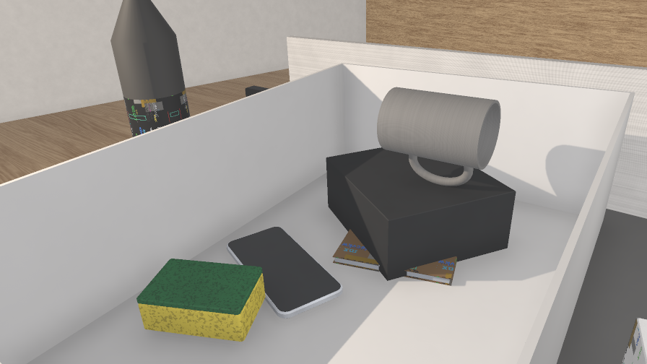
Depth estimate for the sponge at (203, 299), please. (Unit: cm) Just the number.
43.3
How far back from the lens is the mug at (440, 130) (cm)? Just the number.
47.7
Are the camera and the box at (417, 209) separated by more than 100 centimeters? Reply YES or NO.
NO
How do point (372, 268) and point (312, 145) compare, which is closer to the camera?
point (372, 268)
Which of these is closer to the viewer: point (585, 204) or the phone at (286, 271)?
point (585, 204)
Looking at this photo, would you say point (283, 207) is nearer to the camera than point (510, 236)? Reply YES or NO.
NO
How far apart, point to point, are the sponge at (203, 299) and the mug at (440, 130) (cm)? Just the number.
28.2
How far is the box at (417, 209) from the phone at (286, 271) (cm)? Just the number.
15.9
